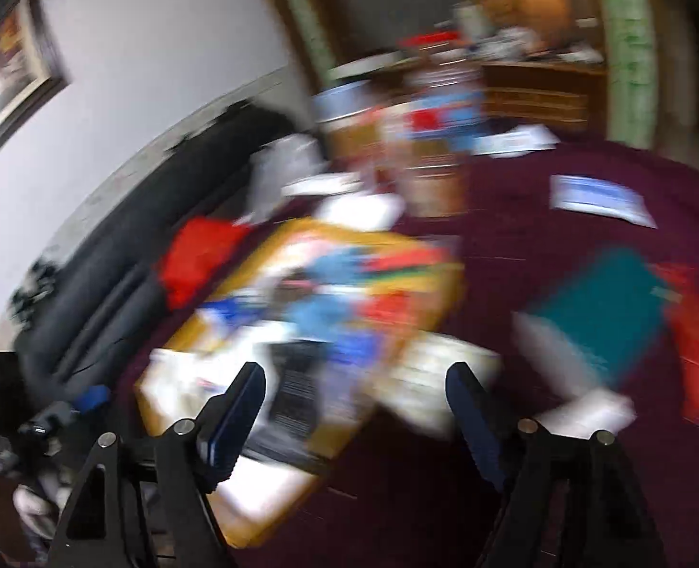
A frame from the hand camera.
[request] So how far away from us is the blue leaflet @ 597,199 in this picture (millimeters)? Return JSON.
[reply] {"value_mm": 302}
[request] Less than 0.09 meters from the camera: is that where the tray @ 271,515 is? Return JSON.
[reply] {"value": false}
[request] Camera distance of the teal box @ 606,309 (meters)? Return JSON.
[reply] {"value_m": 0.173}
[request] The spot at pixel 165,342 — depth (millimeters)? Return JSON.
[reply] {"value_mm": 397}
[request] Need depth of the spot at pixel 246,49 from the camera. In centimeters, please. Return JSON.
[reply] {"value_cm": 118.5}
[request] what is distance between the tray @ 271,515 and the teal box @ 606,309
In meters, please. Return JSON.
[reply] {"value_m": 0.339}
